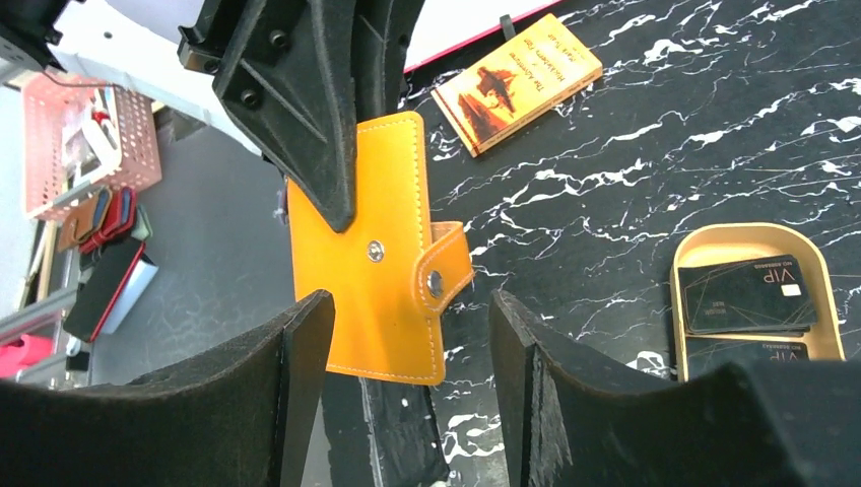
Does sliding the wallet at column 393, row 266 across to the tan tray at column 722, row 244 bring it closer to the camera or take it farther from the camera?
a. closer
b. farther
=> b
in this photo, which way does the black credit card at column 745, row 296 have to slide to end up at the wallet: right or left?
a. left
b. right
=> a
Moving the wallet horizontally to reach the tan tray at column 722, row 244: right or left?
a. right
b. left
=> a
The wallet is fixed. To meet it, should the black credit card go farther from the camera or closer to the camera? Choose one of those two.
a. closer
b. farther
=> a
